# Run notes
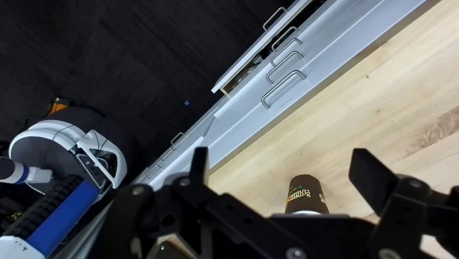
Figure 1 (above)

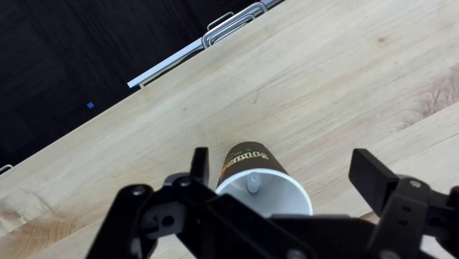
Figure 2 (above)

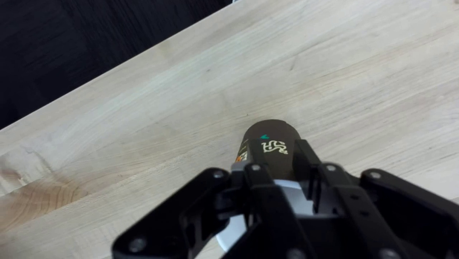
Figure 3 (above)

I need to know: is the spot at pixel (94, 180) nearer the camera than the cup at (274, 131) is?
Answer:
No
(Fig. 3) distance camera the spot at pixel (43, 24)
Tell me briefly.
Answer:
Maybe 1.088 m.
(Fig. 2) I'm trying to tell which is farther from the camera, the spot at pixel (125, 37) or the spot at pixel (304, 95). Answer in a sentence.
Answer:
The farther one is the spot at pixel (125, 37).
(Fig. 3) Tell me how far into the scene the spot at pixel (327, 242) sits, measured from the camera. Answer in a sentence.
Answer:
It's roughly 0.084 m from the lens.
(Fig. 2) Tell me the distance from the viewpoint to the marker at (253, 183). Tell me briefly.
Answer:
Looks like 0.299 m.
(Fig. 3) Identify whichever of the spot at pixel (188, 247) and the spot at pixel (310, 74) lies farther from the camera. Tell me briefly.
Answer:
The spot at pixel (310, 74), I'd say.
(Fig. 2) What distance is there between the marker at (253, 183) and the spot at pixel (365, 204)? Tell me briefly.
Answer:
~0.156 m
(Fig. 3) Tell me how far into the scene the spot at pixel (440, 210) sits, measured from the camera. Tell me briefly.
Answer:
0.096 m from the camera.
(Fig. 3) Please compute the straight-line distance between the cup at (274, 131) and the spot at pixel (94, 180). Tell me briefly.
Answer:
~0.216 m
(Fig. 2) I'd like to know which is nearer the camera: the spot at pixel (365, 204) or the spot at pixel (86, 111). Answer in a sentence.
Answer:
The spot at pixel (365, 204) is closest.
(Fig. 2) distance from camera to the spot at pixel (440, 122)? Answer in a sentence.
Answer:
That's 0.309 m.
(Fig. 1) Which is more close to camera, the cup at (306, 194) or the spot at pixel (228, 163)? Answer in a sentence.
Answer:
The cup at (306, 194) is nearer.
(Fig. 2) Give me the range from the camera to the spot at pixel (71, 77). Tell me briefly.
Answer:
Estimated at 1.127 m.
